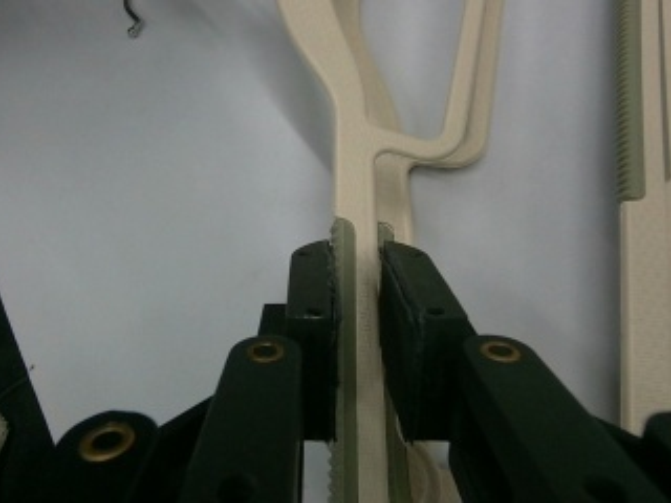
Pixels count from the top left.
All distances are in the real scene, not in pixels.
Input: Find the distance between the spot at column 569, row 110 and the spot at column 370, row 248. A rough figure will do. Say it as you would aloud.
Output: Four inches.
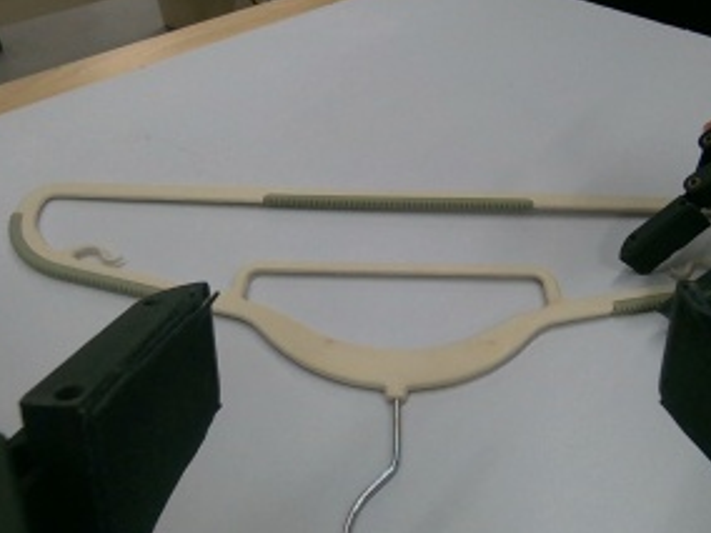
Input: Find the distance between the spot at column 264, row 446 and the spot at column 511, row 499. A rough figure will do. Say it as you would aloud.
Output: Four inches.
